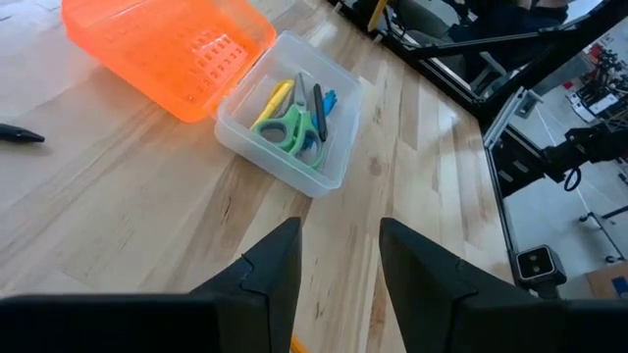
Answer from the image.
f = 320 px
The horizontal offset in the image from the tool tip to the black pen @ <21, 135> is 20.4 centimeters left.
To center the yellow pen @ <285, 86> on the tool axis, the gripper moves 4.9 centimeters left and 3.0 centimeters up.
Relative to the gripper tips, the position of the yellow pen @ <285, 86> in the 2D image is higher.
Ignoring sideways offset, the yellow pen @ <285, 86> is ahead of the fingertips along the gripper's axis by 29.8 centimeters.
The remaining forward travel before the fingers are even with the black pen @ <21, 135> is 10.7 centimeters.
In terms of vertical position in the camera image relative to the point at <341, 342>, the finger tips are further up.
